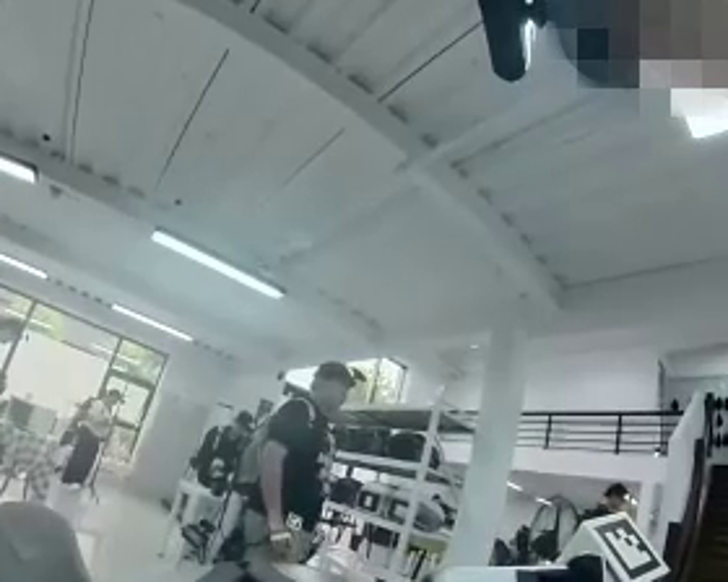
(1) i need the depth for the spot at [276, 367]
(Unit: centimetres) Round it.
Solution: 472 centimetres
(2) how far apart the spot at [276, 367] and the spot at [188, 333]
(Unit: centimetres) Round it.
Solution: 119 centimetres
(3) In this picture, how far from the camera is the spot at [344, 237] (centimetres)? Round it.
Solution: 311 centimetres
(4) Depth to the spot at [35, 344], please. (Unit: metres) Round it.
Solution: 3.40 metres
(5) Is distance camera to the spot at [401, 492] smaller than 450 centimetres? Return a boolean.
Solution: true
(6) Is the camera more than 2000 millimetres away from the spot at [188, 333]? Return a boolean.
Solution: true
